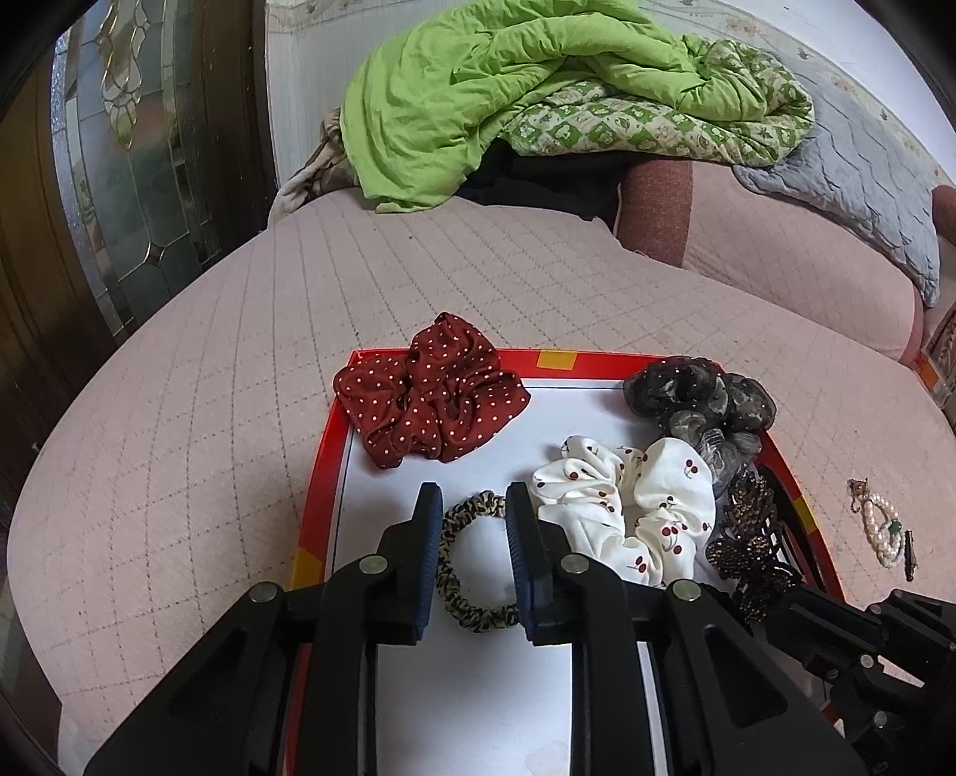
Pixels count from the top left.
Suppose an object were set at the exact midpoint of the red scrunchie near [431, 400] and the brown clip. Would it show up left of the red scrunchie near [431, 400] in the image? No.
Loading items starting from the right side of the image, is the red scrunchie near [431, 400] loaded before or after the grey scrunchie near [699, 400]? After.
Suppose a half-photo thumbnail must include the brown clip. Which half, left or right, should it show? Right.
